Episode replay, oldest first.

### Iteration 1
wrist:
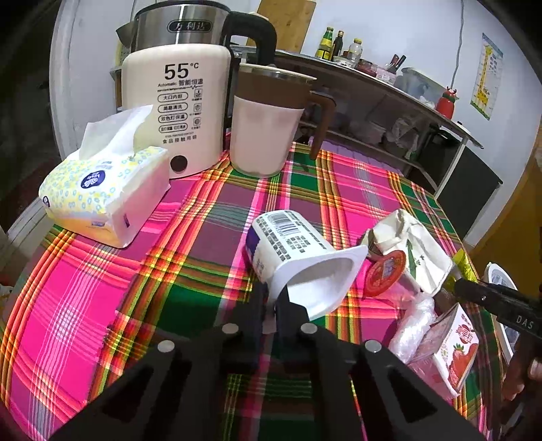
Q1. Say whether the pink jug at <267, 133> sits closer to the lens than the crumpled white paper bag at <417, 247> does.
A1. no

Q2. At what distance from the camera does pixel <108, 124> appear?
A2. About 0.129 m.

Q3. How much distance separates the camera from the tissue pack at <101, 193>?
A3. 0.114 m or so.


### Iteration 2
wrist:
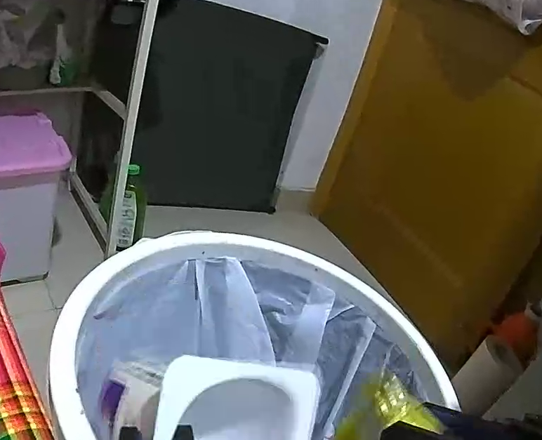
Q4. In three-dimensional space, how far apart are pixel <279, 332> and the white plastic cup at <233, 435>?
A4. roughly 0.213 m

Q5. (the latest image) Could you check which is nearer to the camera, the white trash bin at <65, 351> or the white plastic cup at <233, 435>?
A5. I'd say the white plastic cup.

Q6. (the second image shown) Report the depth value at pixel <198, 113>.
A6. It's roughly 1.262 m from the lens.

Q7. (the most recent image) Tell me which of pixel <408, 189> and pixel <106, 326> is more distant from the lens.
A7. Pixel <408, 189> is further away.

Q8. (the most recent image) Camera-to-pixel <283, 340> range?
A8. About 0.330 m from the camera.

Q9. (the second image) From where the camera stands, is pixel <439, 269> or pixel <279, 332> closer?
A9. Pixel <279, 332> is nearer.

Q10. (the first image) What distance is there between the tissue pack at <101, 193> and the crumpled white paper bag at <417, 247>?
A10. Roughly 0.268 m in a straight line.

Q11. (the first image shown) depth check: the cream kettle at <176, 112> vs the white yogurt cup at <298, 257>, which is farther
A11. The cream kettle, I'd say.

